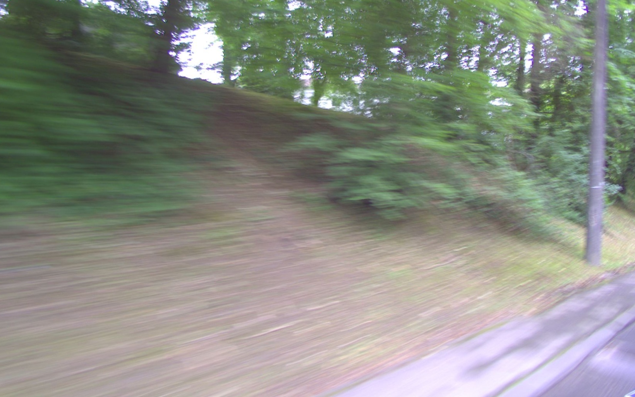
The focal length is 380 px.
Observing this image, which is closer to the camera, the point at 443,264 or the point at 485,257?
the point at 443,264

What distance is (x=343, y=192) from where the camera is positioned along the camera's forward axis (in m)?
6.26

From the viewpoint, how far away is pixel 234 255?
4.55m

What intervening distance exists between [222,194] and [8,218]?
94.1 inches

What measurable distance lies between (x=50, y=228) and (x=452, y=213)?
23.6ft

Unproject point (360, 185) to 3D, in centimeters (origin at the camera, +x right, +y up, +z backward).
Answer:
(73, 21, -649)

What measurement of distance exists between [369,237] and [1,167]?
464 cm

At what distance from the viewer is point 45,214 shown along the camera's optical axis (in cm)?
384

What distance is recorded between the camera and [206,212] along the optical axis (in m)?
4.92

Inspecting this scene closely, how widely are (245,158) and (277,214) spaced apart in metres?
1.70

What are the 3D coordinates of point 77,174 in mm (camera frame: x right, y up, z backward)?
(-2591, 254, -4234)

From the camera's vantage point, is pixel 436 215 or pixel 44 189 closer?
pixel 44 189

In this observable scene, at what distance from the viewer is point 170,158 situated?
490cm

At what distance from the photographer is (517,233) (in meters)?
9.13

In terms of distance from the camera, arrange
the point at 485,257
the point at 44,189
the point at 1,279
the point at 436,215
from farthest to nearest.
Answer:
1. the point at 436,215
2. the point at 485,257
3. the point at 44,189
4. the point at 1,279

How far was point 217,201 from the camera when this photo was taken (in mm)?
5154

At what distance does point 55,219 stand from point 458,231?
687cm

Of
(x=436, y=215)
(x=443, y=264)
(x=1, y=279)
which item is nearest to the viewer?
(x=1, y=279)

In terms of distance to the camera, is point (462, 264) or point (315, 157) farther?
point (315, 157)

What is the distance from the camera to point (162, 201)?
4.33 meters

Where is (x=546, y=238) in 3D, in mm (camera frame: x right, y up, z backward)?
(5852, -984, -9646)

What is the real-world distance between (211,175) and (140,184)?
1362 millimetres

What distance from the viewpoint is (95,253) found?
3.77m
